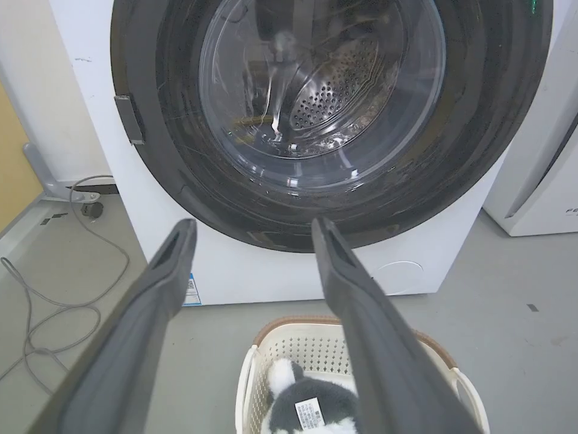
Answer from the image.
Q1. Tell me the distance between the spot at (294,304) and the spot at (571,69).
1. 125.1 centimetres
2. 77.4 centimetres
3. 202.2 centimetres
4. 326.8 centimetres
A1. 2

Q2. Range to the spot at (501,212)?
1. 12.9 centimetres
2. 46.4 centimetres
3. 24.5 centimetres
4. 87.8 centimetres
A2. 4

Q3. How far is the spot at (297,26) from where the picture was taken?
1. 77.9 centimetres
2. 35.7 centimetres
A3. 2

Q4. Depth to the spot at (571,69), please.
1. 62.2 centimetres
2. 32.8 centimetres
A4. 1

Q5. For this photo, is the spot at (294,304) or the spot at (112,100) closer to the camera?
1. the spot at (112,100)
2. the spot at (294,304)
A5. 1

